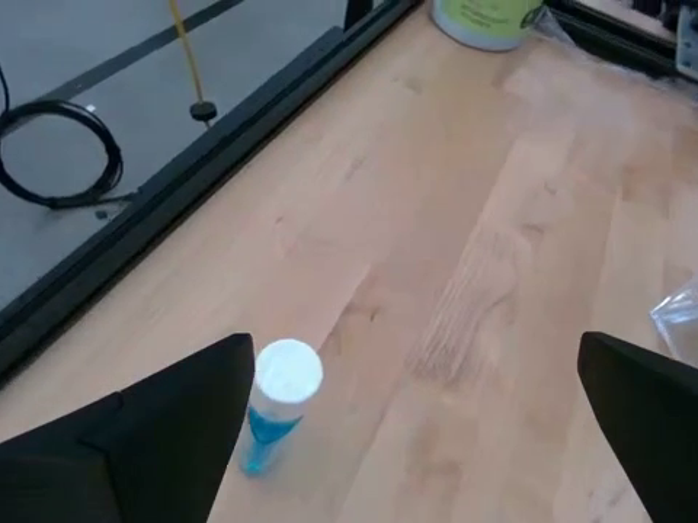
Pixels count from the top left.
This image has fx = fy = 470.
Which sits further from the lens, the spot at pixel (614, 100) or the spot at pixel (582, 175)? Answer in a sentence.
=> The farther one is the spot at pixel (614, 100).
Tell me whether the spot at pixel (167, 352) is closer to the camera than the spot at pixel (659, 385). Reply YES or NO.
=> NO
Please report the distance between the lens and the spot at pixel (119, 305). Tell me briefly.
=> 0.259 m, roughly.
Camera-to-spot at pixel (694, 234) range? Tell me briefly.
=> Roughly 0.373 m.
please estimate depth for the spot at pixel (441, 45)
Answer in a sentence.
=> The spot at pixel (441, 45) sits about 0.477 m away.
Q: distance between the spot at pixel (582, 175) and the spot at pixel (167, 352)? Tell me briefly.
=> ~0.350 m
